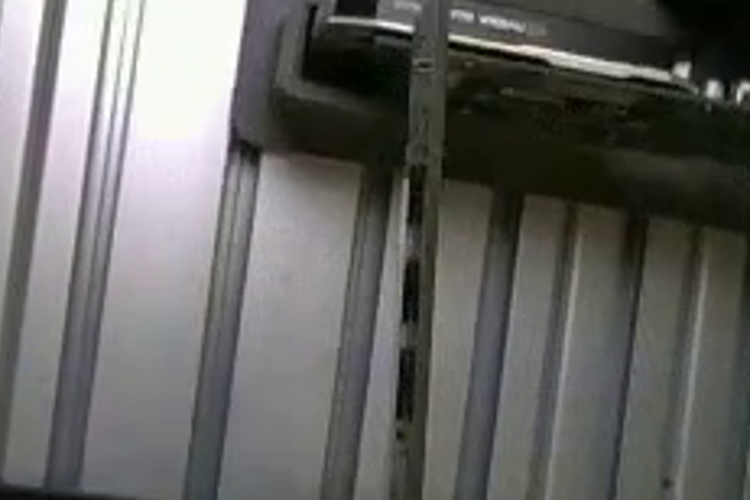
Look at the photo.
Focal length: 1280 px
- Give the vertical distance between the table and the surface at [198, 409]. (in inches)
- 0.0 in
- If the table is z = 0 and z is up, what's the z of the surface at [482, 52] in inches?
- 3.0 in
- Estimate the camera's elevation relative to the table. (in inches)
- 14.3 in
